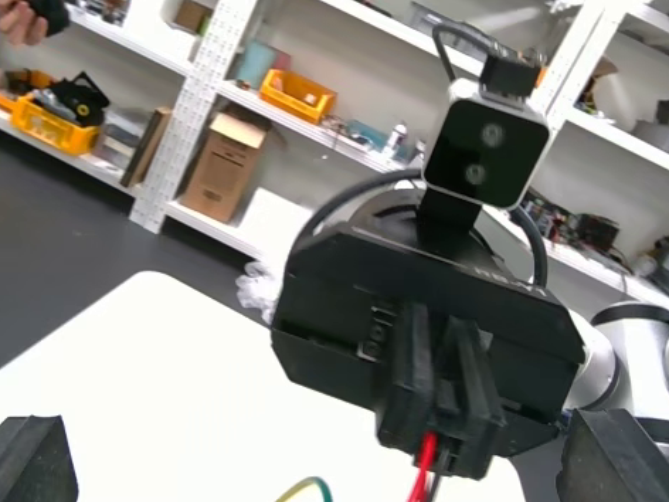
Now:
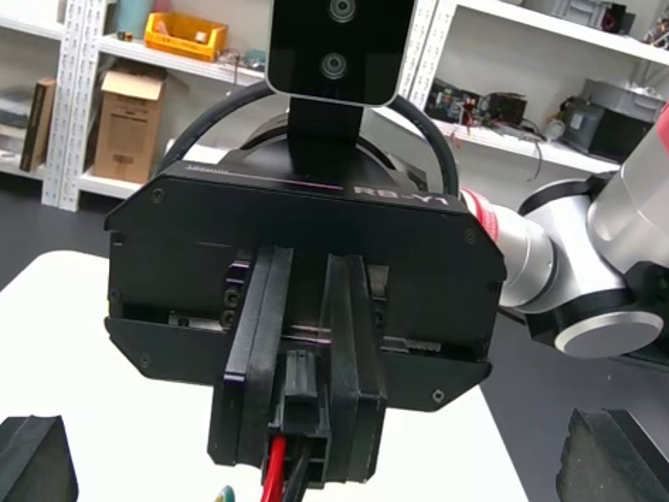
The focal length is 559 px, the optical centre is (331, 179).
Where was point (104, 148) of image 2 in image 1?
[197, 181]
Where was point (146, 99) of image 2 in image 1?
[247, 146]
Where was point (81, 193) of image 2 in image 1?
[166, 218]
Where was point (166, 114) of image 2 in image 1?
[261, 163]
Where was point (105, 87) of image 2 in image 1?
[214, 126]
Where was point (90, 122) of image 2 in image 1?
[191, 155]
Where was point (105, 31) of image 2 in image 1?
[226, 77]
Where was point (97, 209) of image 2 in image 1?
[177, 236]
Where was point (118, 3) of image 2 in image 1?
[244, 54]
